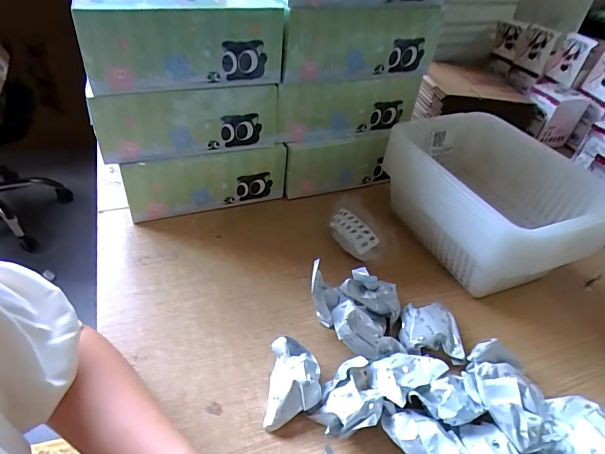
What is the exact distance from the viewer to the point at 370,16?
22.58 inches

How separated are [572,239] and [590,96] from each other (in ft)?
2.011

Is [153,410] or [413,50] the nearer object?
[153,410]

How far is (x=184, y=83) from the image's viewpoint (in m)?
0.509

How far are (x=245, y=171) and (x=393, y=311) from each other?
306 millimetres

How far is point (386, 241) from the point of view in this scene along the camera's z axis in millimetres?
583

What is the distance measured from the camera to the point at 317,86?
592 mm

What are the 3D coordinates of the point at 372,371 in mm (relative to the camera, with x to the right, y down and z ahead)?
(72, 152, 423)

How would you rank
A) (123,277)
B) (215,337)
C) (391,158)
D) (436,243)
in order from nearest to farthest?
(215,337)
(123,277)
(436,243)
(391,158)

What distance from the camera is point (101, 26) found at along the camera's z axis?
0.476m

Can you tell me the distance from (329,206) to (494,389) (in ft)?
1.232

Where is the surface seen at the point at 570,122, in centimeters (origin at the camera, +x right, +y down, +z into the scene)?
(58.0, -22.7, 89.0)

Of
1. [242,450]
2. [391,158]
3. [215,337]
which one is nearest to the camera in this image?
[242,450]

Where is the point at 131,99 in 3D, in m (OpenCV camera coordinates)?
(-0.220, -0.164, 0.505)

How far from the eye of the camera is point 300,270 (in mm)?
558

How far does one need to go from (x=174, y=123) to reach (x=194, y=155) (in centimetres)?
5.6

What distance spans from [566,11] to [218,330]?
1.297 metres

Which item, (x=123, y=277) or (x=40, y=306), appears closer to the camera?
(x=40, y=306)

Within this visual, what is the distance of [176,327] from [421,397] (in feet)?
0.914

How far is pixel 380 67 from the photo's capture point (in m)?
0.599

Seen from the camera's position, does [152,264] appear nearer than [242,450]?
No

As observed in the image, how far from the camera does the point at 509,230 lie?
44.3 centimetres

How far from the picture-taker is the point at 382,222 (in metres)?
0.670
